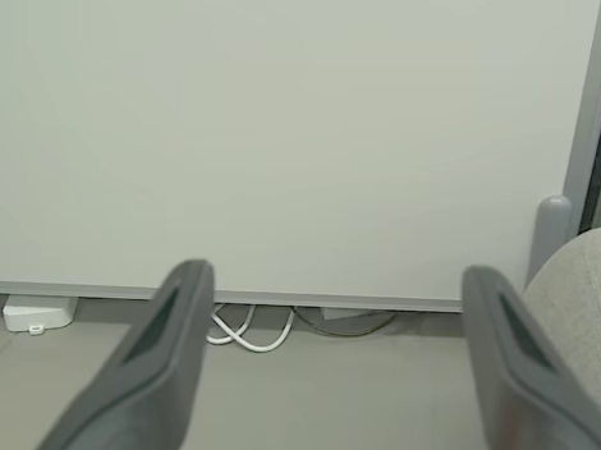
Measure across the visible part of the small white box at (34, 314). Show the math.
Actual size ≈ 9.5 cm
Opposite edges: (2, 313), (71, 317)
Size in pixels = √((71 - 2)² + (317 - 313)²) = 69 px
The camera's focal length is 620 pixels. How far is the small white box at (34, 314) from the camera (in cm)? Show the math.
Distance = focal length × actual size / size in pixels = 620 × 9.5 / 69 = 85.4 cm
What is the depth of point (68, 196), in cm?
78.9
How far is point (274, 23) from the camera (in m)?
0.663
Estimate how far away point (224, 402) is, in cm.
77.7
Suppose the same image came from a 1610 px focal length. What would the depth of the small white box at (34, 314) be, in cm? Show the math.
Distance = focal length × actual size / size in pixels = 1610 × 9.5 / 69 = 221.7 cm
